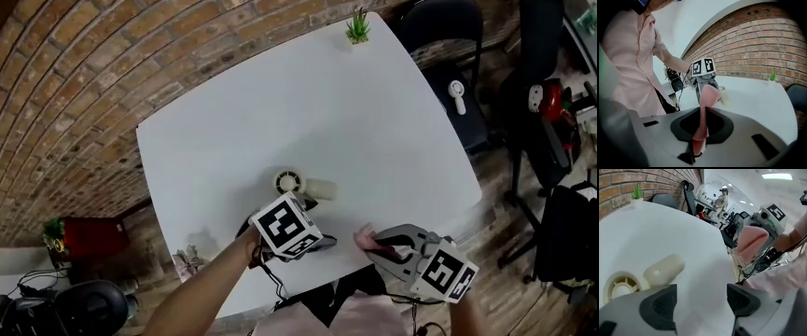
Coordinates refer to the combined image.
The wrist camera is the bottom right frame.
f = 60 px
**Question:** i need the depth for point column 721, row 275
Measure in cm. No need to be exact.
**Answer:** It's roughly 17 cm from the lens.

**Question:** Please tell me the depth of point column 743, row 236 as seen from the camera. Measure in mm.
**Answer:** About 95 mm.

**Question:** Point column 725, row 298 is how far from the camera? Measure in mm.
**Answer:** It's 129 mm away.

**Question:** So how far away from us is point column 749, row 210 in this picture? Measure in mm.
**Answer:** Maybe 2567 mm.

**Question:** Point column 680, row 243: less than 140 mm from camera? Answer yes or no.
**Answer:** No.

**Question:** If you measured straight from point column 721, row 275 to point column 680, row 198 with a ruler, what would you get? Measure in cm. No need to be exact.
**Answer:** I'd say 144 cm.

